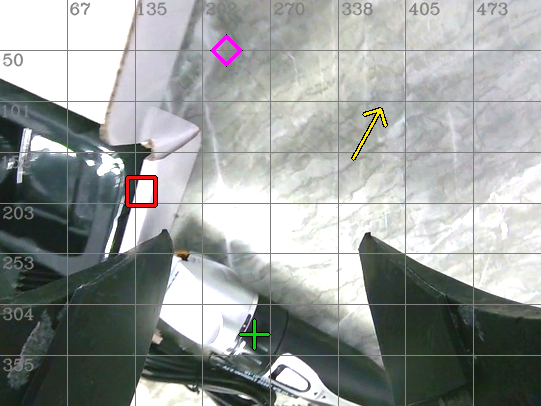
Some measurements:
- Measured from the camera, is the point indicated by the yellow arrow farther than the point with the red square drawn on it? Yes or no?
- Yes
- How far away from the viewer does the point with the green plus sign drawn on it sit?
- 0.180 meters
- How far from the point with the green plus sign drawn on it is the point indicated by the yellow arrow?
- 0.135 meters
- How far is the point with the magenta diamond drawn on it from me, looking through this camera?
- 0.160 meters
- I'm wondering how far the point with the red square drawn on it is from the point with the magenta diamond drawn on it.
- 0.080 meters
